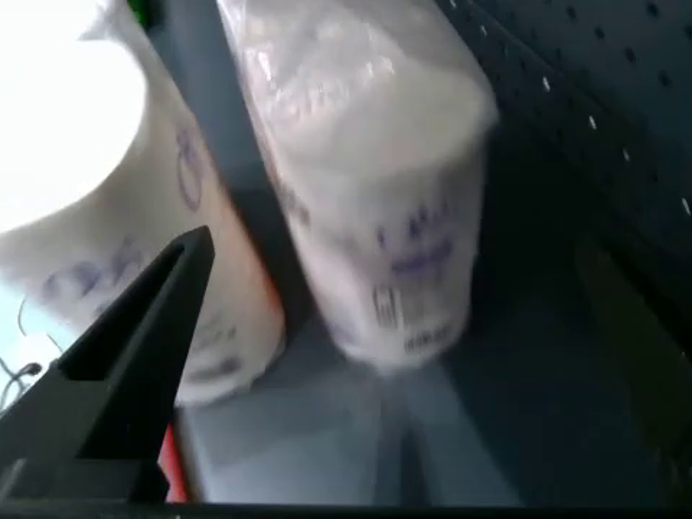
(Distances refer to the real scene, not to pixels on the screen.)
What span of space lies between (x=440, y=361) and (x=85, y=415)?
189 millimetres

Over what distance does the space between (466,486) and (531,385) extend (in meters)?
0.056

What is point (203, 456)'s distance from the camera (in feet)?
0.769

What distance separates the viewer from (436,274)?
173 mm

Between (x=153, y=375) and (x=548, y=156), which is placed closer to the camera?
(x=153, y=375)

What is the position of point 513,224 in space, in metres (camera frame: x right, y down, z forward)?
(0.101, -0.021, 0.283)

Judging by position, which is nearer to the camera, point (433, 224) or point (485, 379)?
point (433, 224)

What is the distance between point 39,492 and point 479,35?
0.363 meters

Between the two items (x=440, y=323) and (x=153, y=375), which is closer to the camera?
(x=153, y=375)

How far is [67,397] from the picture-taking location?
0.250 ft

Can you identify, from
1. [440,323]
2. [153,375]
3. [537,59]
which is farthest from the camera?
[537,59]

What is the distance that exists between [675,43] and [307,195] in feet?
0.625

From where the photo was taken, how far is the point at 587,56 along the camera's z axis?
0.256m

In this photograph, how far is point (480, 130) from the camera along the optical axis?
0.131m

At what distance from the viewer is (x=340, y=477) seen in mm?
217

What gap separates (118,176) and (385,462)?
16.6cm

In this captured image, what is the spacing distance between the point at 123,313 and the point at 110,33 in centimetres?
10.8

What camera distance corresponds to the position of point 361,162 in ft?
0.416

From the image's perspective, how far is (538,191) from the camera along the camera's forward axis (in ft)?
0.965

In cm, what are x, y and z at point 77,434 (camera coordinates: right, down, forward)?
(-3.9, 2.6, 7.0)

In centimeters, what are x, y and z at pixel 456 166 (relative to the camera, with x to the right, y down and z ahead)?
(3.1, -2.6, 13.1)

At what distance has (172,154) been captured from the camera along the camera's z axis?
15.4cm

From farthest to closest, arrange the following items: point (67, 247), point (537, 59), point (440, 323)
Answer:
point (537, 59)
point (440, 323)
point (67, 247)
